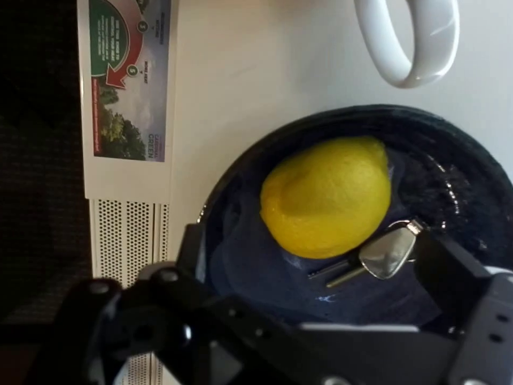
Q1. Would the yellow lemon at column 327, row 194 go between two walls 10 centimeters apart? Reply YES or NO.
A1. YES

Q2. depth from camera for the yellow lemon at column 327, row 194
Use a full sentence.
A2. The yellow lemon at column 327, row 194 is at a depth of 18.6 centimeters.

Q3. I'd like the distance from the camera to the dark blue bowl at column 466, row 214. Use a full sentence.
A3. The range from the camera to the dark blue bowl at column 466, row 214 is 23.1 centimeters.

